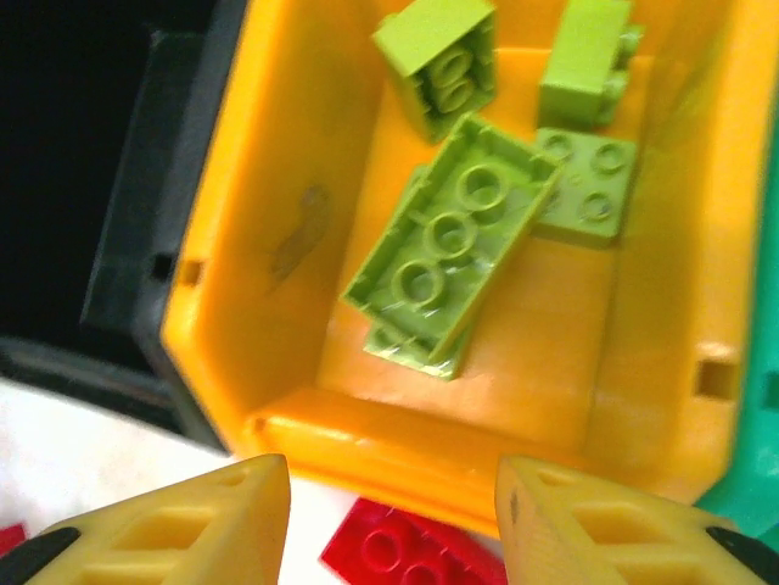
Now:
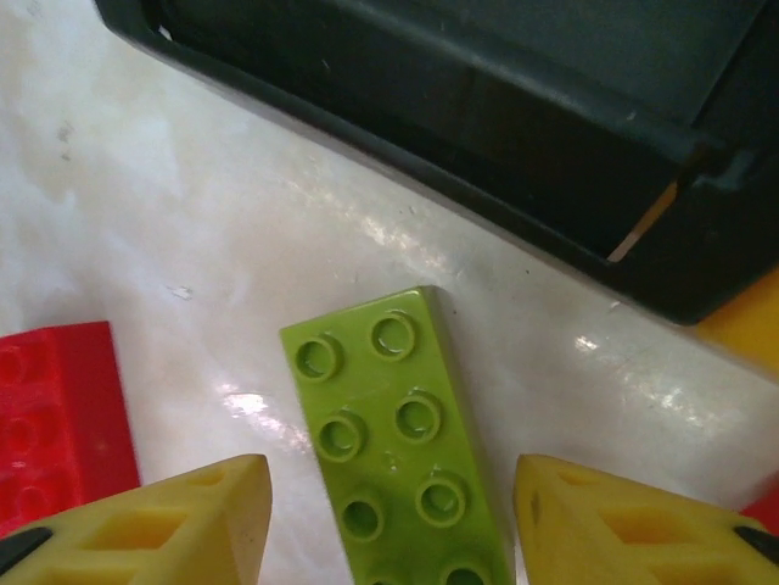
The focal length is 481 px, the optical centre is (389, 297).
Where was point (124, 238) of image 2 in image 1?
[26, 468]
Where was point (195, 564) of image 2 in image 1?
on the gripper
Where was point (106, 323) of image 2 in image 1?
[20, 524]
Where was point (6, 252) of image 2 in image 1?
out of view
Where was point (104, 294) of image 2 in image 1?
[18, 506]
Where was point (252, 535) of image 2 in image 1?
on the gripper
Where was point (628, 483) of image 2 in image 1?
on the gripper
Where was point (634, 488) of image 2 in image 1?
on the gripper
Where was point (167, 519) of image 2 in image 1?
on the gripper
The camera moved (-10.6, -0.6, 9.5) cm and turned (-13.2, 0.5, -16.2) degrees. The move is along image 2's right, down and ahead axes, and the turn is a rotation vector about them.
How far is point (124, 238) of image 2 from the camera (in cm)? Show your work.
Same point in image 1: (26, 468)
Lens distortion: small
Corrected for the turn = (26, 468) rotated by (13.2, -0.5, 16.2) degrees = (13, 249)
Parallax in x = 13 - 124 = -111 px
Pixels from centre = 13 - 389 = -376 px
Depth = (focal length · move right - pixels from centre · move ahead) / parallax = (481 · (-10.6) - (-376) · 9.5) / (-111) = (-5098.6 - (-3572)) / (-111) = -1526.6 / (-111) = 13.8 cm
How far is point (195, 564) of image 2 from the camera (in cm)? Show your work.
Same point in image 1: it moves with the camera, so can't triangulate
Depth ≈ 6.0 cm
